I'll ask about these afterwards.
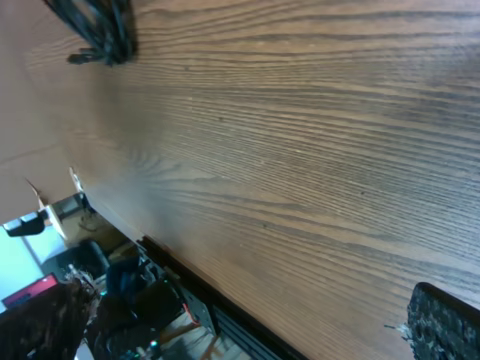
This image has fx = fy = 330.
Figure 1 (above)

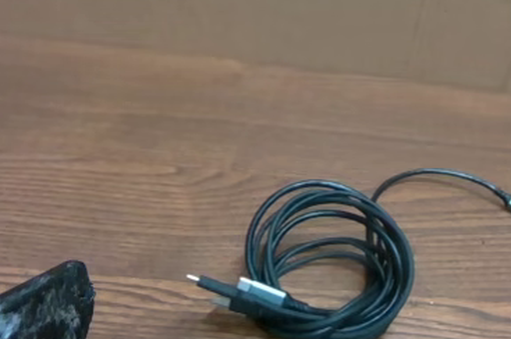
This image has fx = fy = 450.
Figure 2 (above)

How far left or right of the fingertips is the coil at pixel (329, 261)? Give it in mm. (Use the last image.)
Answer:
Best guess: 8 millimetres right.
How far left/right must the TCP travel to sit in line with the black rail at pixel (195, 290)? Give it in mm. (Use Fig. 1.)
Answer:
Approximately 87 millimetres left.
